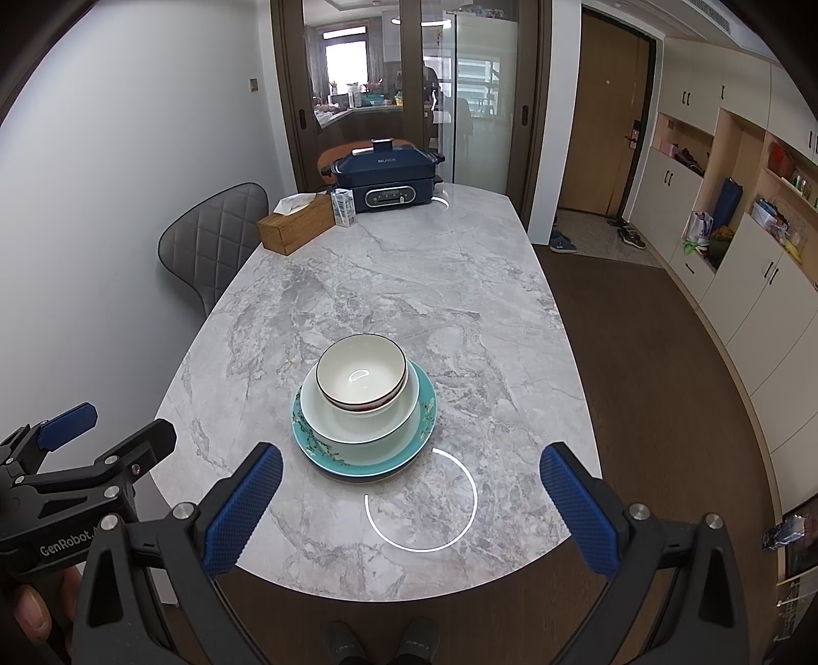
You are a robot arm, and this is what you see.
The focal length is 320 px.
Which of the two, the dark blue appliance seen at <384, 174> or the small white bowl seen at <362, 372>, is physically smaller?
small white bowl
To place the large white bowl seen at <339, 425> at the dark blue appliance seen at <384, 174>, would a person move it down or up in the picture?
up
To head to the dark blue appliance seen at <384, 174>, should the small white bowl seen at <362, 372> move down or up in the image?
up
